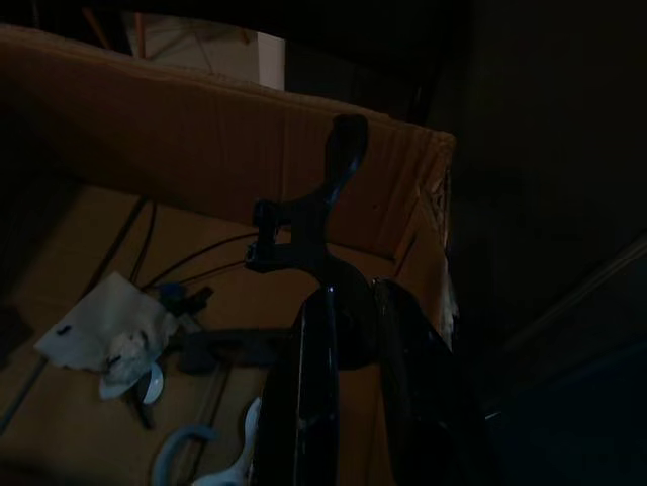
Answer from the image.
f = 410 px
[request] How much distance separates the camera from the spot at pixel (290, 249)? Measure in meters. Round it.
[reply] Approx. 0.11 m.
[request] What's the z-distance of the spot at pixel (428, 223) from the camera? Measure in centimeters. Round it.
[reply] Approx. 30 cm.
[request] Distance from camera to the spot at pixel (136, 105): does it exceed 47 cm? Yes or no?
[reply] No.
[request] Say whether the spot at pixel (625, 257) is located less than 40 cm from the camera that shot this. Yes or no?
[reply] Yes.
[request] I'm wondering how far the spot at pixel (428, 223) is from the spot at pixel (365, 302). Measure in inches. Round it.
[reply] Approx. 8 in.
